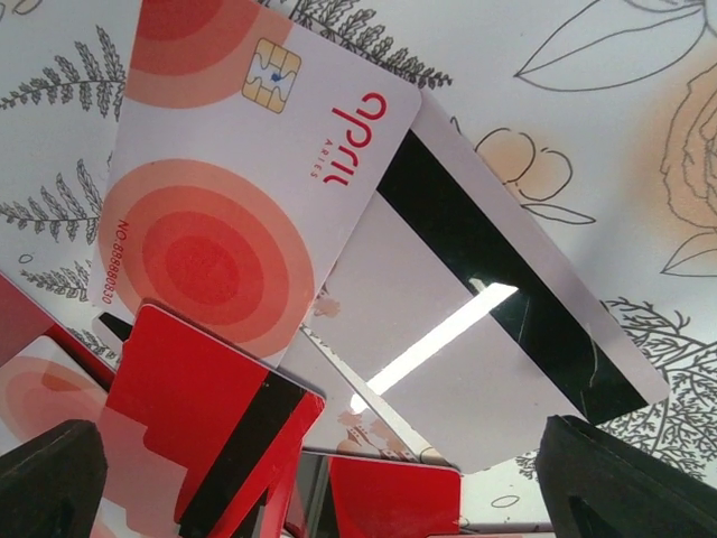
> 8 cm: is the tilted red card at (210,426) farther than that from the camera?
Yes.
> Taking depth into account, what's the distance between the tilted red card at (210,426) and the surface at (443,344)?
Approximately 7.0 cm.
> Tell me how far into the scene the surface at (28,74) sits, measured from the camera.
Approximately 9.6 cm.
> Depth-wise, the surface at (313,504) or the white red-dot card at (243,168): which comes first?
The white red-dot card at (243,168).
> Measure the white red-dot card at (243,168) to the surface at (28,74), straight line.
Approximately 5.1 cm.
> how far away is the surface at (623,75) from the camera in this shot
Approximately 8.0 cm.
